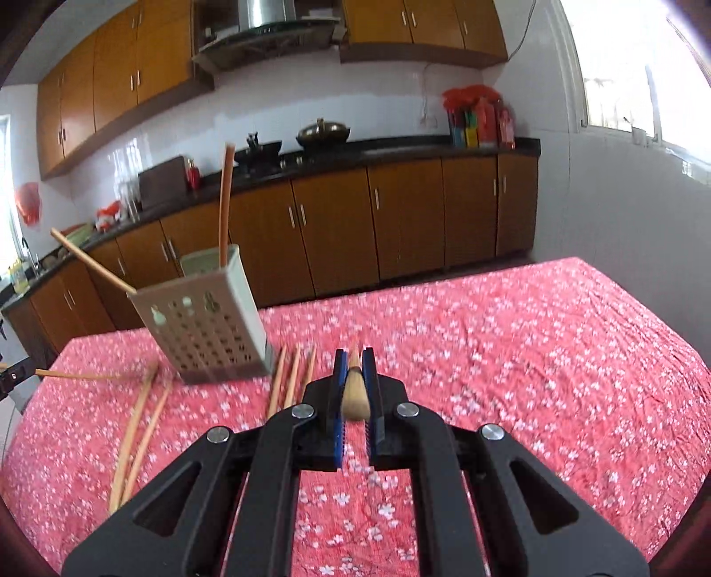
Please verify whether the lens is less than 710 millimetres from the spot at pixel 393,301. Yes or no? yes
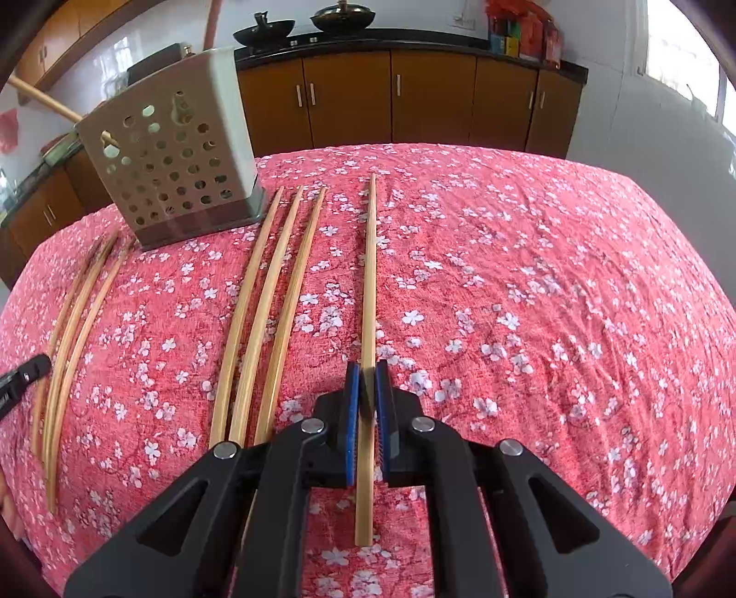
Please verify whether the lens is less than 2400 millimetres from the spot at pixel 258,141. Yes or no? yes
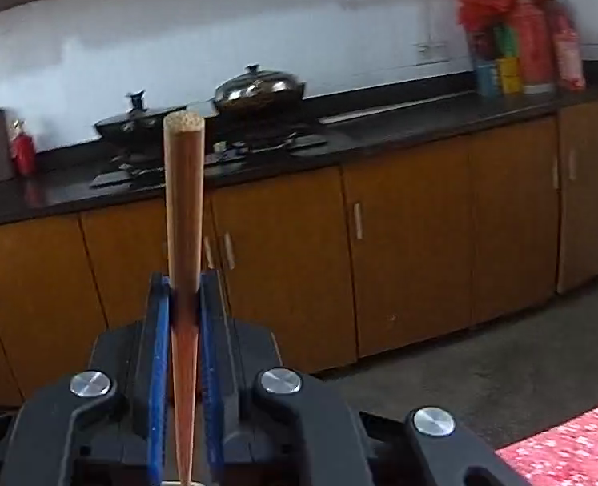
Please verify whether the lens is less than 700 millimetres from the spot at pixel 239,308. Yes or no? no
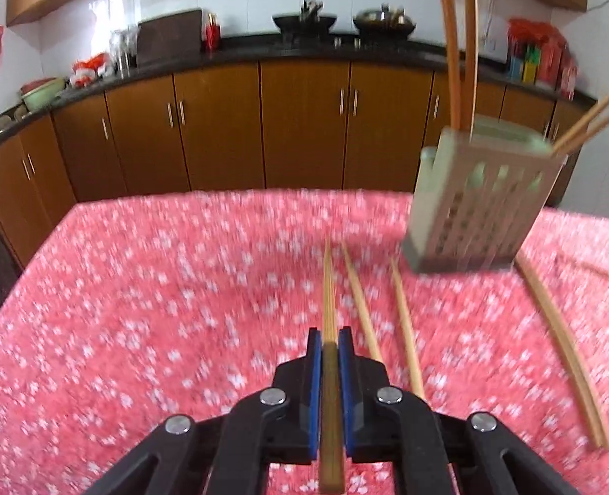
Please verify whether the lens is less than 82 millimetres from the spot at pixel 335,349. Yes or no? no
